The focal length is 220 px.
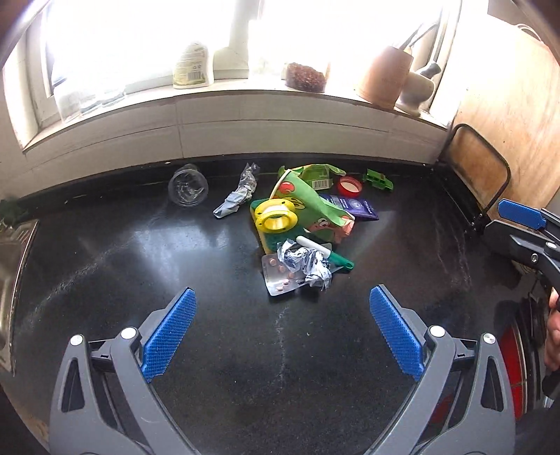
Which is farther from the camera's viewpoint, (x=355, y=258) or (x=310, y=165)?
(x=310, y=165)

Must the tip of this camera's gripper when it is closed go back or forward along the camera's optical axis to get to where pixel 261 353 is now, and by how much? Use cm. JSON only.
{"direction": "forward", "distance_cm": 9.6}

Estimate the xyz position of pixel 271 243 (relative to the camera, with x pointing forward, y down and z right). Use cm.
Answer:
(29.5, 2.3, -1.3)

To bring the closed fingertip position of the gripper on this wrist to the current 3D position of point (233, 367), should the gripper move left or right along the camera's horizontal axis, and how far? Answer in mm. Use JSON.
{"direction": "left", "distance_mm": 56}

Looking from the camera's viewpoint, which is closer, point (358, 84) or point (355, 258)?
point (355, 258)

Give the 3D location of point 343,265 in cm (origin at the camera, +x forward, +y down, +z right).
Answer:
(30.4, 5.7, 9.1)

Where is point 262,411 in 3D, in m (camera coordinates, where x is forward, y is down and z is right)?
(0.179, 0.213, -0.021)

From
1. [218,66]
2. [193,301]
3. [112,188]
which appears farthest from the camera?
[112,188]

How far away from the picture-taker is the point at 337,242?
0.330 m

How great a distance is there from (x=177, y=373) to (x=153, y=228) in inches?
9.12

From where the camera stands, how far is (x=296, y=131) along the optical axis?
38.9 cm

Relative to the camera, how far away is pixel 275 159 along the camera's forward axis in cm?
41.3

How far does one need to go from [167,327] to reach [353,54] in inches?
19.34

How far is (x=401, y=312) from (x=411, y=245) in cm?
34.8

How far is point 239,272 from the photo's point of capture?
0.960ft

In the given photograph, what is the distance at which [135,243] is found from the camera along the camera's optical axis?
292 millimetres

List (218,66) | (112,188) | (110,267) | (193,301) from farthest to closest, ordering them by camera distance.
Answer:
(112,188), (218,66), (110,267), (193,301)

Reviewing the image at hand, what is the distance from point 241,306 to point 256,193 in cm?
21.3

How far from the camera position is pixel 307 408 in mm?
186

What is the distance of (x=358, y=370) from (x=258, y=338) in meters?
0.137

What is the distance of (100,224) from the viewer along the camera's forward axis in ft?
0.985

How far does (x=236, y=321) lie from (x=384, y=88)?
0.480 meters

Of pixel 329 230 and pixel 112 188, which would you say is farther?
pixel 112 188

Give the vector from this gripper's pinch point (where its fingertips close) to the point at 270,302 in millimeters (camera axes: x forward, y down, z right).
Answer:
(140, 65, -14)

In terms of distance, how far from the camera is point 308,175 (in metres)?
0.399

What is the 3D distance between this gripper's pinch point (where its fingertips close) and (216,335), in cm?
16.3

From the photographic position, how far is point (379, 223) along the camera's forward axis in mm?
388
